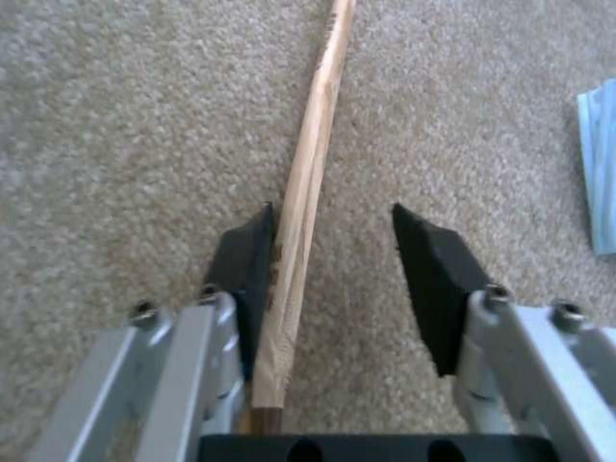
real distance the spot at (x=452, y=337) to the spot at (x=459, y=79) - 159 millimeters
wooden stick (x, y) - (x=308, y=192)
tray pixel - Tray not visible
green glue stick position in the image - Green glue stick not visible
